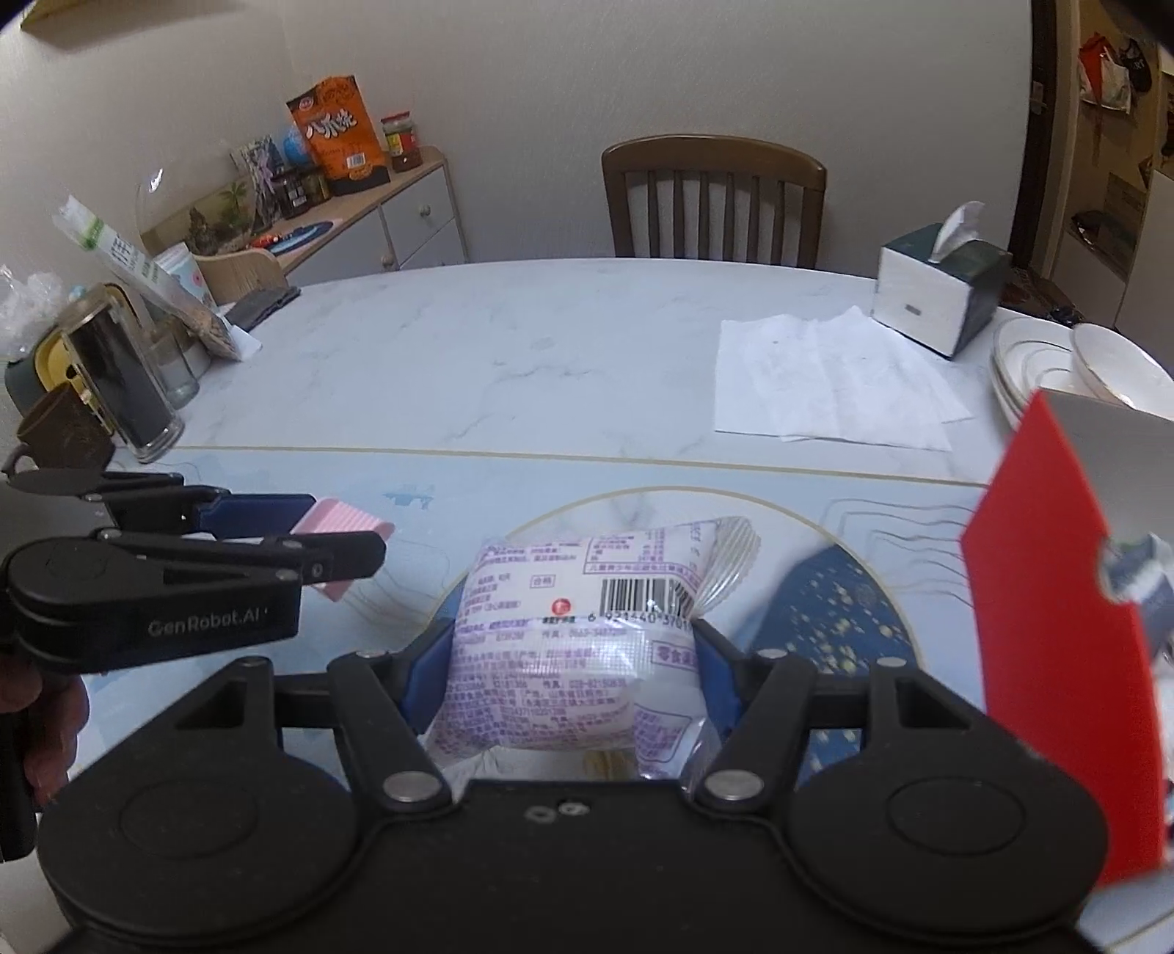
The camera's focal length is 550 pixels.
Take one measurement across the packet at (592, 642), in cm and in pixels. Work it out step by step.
Actual span: about 4.8 cm
Edges: (588, 748), (597, 536)
Span in the image = sqrt((597 - 588)^2 + (748 - 536)^2) = 212 px
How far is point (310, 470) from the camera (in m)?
0.362
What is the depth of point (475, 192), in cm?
108.1
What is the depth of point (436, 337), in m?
0.465
